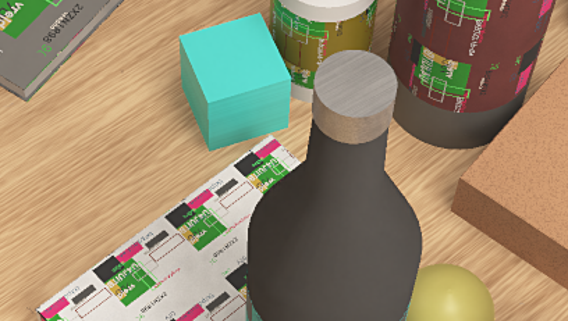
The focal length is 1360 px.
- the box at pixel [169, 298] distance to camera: 748 mm
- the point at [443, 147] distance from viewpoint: 839 mm
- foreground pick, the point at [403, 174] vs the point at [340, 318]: the point at [340, 318]
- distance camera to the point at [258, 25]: 820 mm
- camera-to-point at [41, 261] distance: 788 mm
